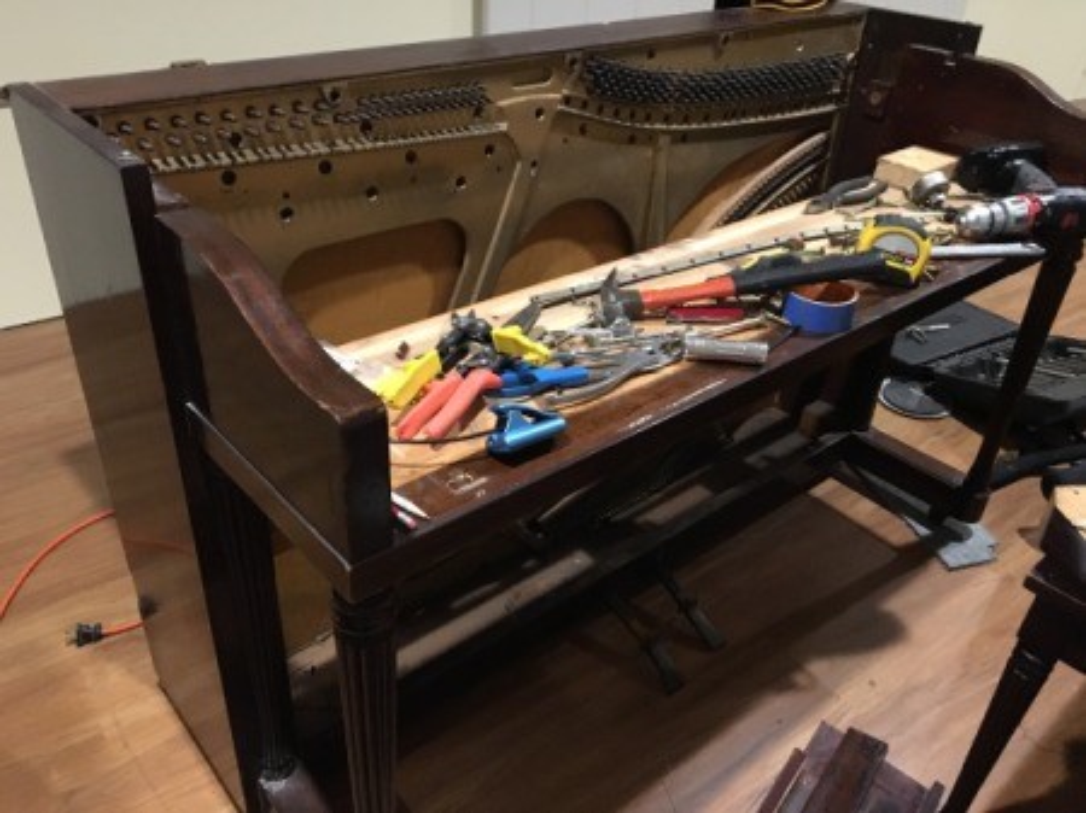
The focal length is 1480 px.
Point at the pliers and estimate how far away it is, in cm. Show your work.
Position in the image: (621, 370)
Edge pixels: (546, 406), (679, 343)
Size in the image = √((679 - 546)² + (406 - 343)²) = 147 px
True size ≈ 19.3 cm
Distance from the camera = focal length × true size / size in the image = 1480 × 19.3 / 147 = 194.3 cm
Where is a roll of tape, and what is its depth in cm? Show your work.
Position in the image: (821, 307)
Edge pixels: (785, 310), (855, 305)
Size in the image = √((855 - 785)² + (310 - 305)²) = 70 px
True size ≈ 9.7 cm
Distance from the camera = focal length × true size / size in the image = 1480 × 9.7 / 70 = 205.1 cm
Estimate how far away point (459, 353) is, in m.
1.933
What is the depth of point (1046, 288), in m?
2.623
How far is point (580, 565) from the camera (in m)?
2.745
